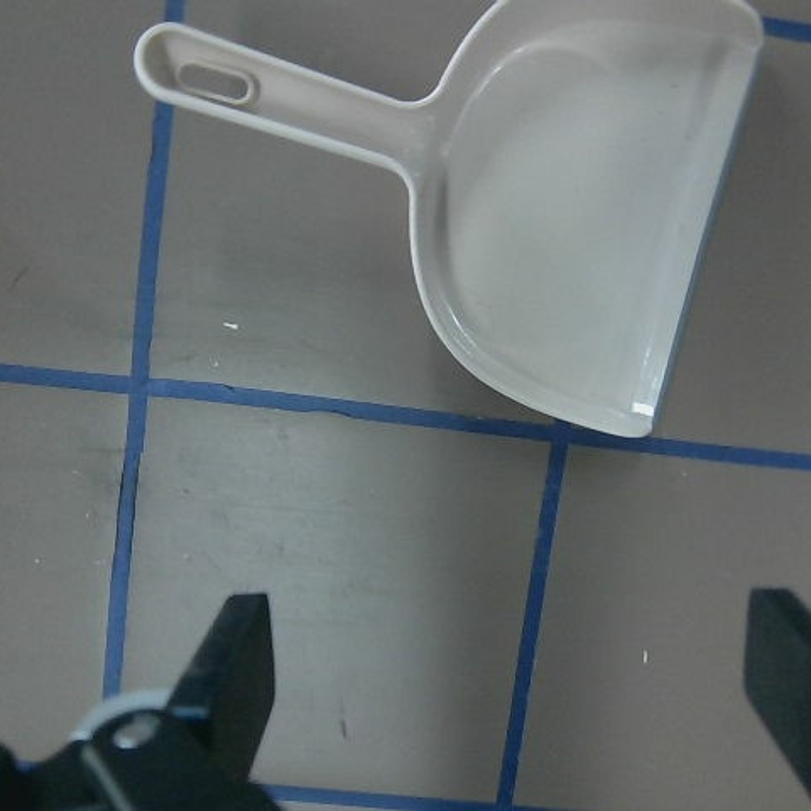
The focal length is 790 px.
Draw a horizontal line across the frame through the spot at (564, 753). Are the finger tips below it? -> No.
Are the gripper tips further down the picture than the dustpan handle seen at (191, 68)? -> Yes.
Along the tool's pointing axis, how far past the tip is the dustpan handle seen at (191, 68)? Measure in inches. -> Only counting the approach direction, the dustpan handle seen at (191, 68) is forward of the fingertip plane by 9.5 inches.
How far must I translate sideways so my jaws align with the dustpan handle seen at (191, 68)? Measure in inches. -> To be in line with the dustpan handle seen at (191, 68), the fingertips should slide 5.4 inches left.
